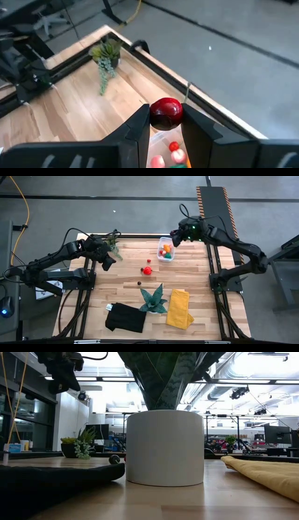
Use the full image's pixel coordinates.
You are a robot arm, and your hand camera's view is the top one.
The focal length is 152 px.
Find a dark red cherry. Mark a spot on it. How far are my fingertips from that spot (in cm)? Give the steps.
Where the fingertips would meet: at (167, 109), depth ≈ 10.9 cm
Dark red cherry: at (165, 112), depth ≈ 9.4 cm
Forward = object depth - fingertip depth = 9.4 - 10.9 = -1.5 cm
Right of the fingertips ≈ -0.3 cm
Down from the fingertips ≈ -0.1 cm
Total distance = √(forward² + right² + down²) = √((-1.5)² + (-0.3)² + (-0.1)²) = 1.5 cm
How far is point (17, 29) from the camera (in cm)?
34.9
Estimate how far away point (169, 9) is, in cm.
242.3
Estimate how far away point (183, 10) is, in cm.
232.9
